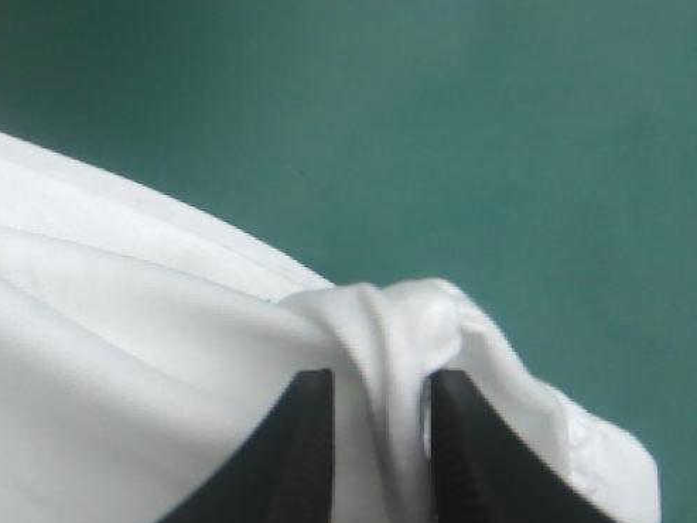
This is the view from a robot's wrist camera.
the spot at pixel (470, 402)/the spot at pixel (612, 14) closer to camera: The spot at pixel (470, 402).
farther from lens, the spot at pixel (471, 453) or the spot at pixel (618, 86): The spot at pixel (618, 86).
